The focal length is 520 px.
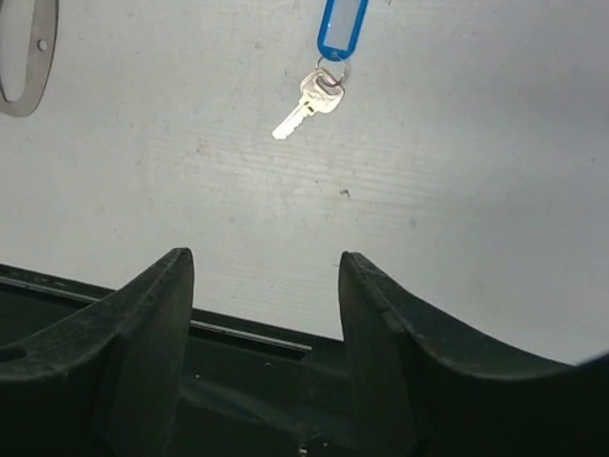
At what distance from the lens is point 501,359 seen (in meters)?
0.072

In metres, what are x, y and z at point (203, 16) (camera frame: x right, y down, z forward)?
(-0.063, -0.132, 0.309)

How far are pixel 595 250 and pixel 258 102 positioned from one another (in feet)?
0.701

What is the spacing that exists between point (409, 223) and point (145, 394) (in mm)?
249

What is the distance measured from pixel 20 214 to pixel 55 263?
0.049 meters

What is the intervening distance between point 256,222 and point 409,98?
128mm

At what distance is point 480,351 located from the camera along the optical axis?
3.03 inches

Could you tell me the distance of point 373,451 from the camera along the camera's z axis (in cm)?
10.4

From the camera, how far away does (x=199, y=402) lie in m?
0.416

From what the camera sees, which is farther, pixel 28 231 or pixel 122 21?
pixel 28 231

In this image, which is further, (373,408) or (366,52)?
(366,52)

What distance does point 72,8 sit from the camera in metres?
0.330

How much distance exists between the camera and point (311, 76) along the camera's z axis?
0.996ft

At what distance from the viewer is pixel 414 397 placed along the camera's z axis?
0.244 feet

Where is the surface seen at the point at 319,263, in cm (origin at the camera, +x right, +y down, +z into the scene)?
(0.9, 2.3, 34.6)

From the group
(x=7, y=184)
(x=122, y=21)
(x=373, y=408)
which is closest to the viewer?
(x=373, y=408)

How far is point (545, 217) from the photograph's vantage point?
299 millimetres
